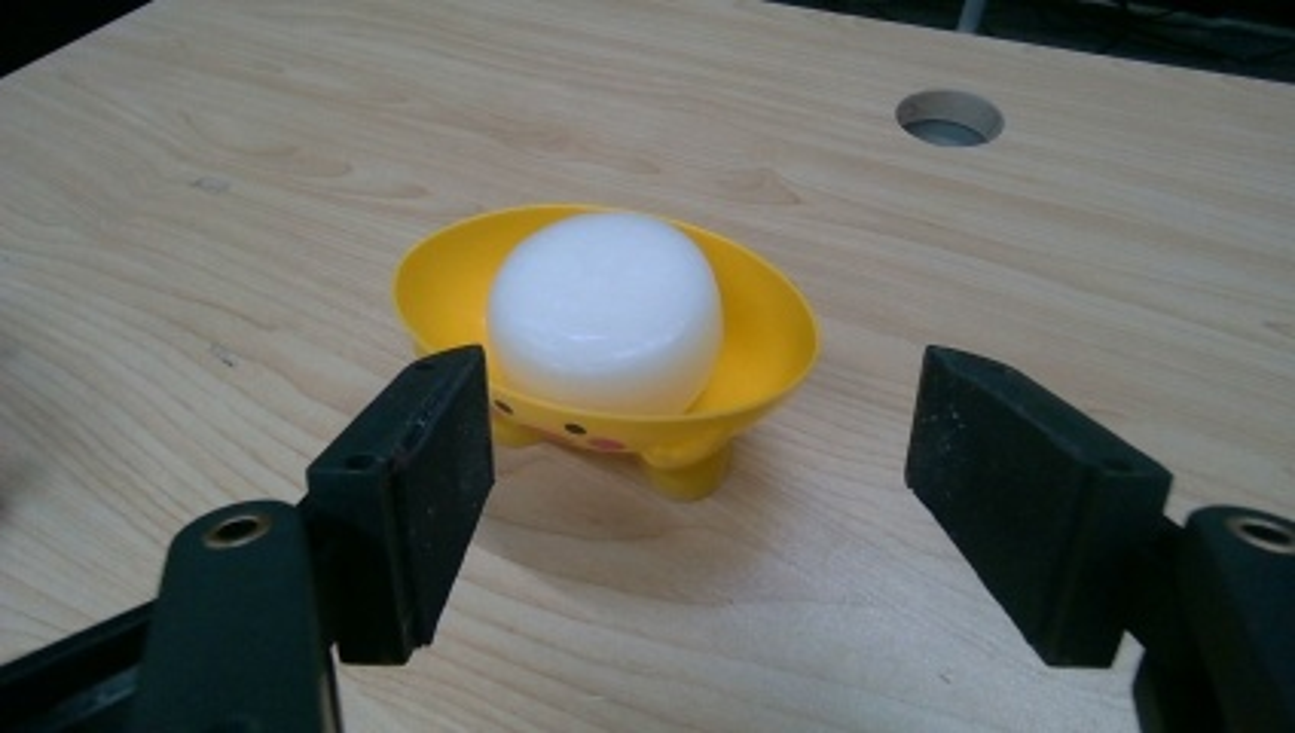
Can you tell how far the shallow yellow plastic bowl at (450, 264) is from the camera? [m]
The shallow yellow plastic bowl at (450, 264) sits about 0.213 m away.
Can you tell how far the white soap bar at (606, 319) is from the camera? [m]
The white soap bar at (606, 319) sits about 0.172 m away.
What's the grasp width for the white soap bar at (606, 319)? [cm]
Looks like 6.2 cm.
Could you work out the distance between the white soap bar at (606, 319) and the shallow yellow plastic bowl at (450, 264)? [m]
~0.070 m
